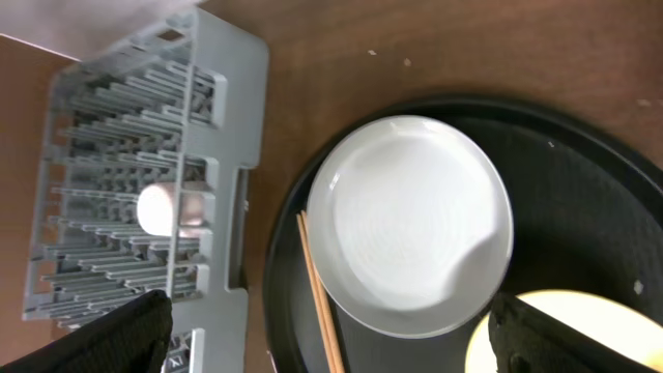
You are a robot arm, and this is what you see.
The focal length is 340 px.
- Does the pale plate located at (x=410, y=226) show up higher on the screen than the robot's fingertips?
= yes
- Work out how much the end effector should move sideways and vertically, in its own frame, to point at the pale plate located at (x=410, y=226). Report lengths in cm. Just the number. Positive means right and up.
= 7.2, -8.6
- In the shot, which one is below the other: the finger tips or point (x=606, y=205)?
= the finger tips
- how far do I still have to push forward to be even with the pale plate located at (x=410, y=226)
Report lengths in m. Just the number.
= 0.185
